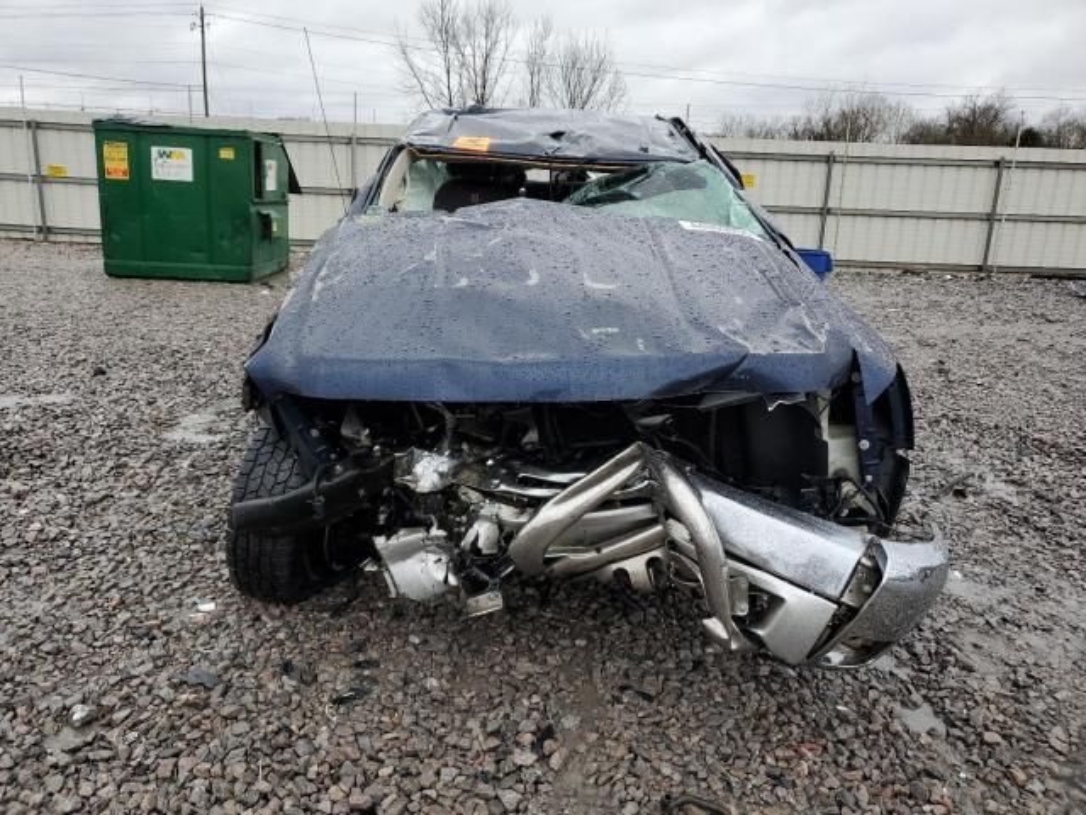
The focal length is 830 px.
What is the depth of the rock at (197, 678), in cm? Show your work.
Edges: (179, 674), (220, 680)
Actual size ≈ 11.9 cm
Apparent size = sqrt((220 - 179)^2 + (680 - 674)^2) = 41 px
Depth = focal length * actual size / apparent size = 830 * 11.9 / 41 = 240.9 cm
